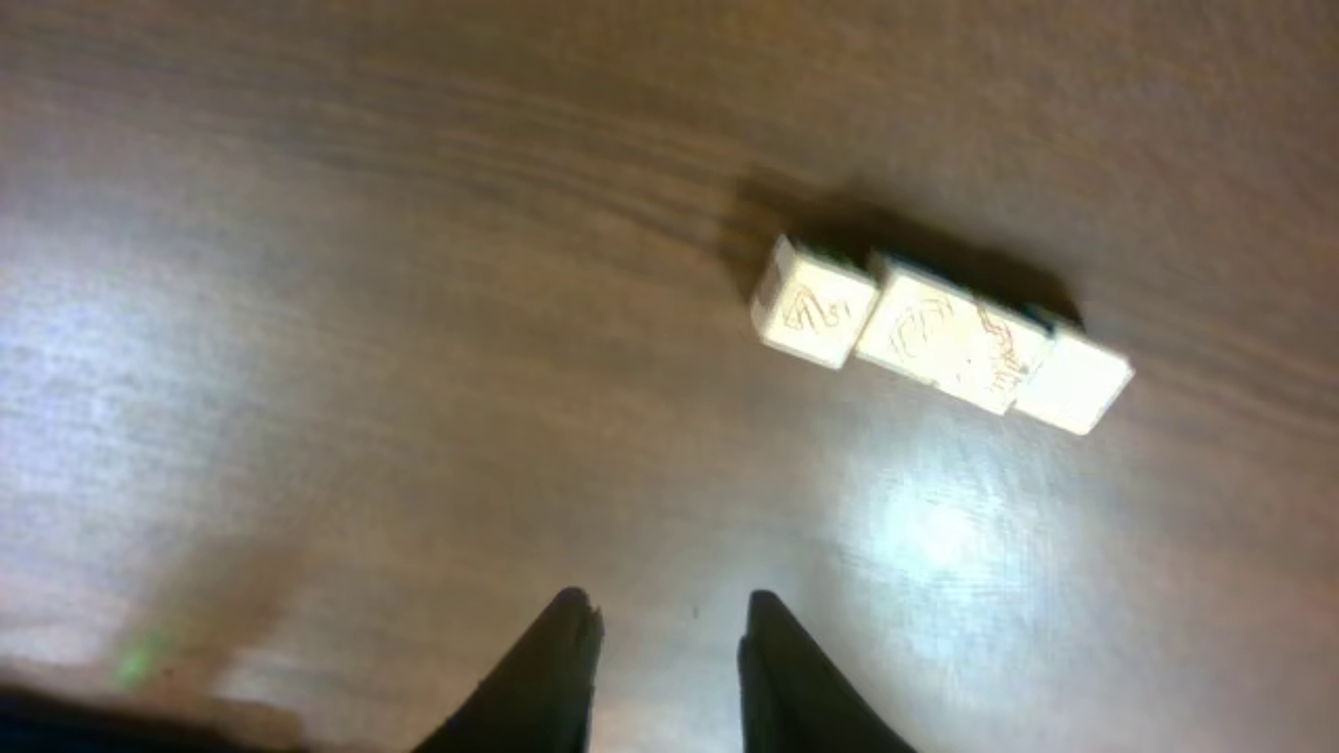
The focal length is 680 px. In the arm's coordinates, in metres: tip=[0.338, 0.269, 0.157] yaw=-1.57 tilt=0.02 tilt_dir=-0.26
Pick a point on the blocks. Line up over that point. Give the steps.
Blocks: pixel (944, 341)
Going straight down, the gripper lands at: (664, 290)
Gap right in the image: about 0.091 m
Gap up in the image: about -0.008 m
Image right, in the arm's axes = (cos(yaw), sin(yaw)) = (cos(-1.57), sin(-1.57)) = (0.001, -1.000)
Image up, in the arm's axes = (-sin(yaw), cos(yaw)) = (1.000, 0.001)
Move = gap right * image right + gap up * image up = 0.091 * (0.001, -1.000) + (-0.008) * (1.000, 0.001) = (-0.008, -0.091) m
Goal = tip + move = (0.338, 0.269) + (-0.008, -0.091) = (0.330, 0.178) m
Length of the move = sqrt((-0.008)^2 + (-0.091)^2) = 0.091 m
Lined up already (within 0.02 m)? 0.091 >= 0.02, so no
